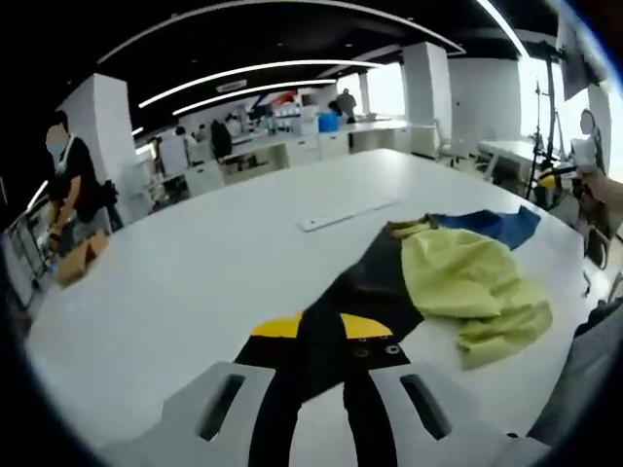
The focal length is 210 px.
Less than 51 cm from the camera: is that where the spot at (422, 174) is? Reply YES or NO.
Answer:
NO
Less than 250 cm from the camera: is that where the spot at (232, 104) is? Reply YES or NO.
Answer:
NO
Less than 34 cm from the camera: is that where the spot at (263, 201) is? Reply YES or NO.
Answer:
NO
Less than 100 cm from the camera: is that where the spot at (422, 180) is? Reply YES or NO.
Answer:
YES
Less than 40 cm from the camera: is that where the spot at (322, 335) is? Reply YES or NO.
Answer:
YES
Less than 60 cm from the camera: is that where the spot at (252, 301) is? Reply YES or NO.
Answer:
YES
